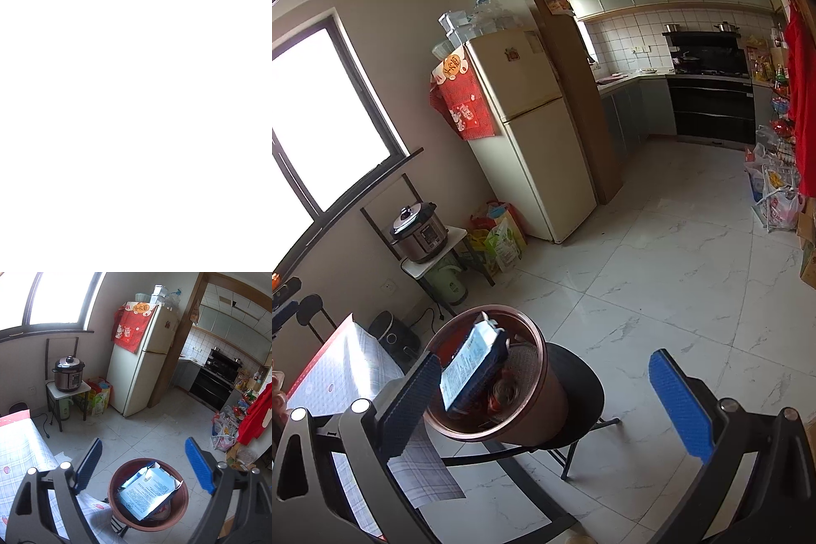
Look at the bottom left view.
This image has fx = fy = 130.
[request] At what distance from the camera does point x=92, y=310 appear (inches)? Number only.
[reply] 40.1
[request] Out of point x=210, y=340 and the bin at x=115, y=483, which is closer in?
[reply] bin at x=115, y=483
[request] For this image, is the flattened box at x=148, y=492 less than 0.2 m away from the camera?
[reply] No.
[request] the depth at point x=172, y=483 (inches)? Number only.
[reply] 13.1
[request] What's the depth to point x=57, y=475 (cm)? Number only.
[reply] 6.4
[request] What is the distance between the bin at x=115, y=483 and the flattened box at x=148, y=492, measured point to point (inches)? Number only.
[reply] 3.9
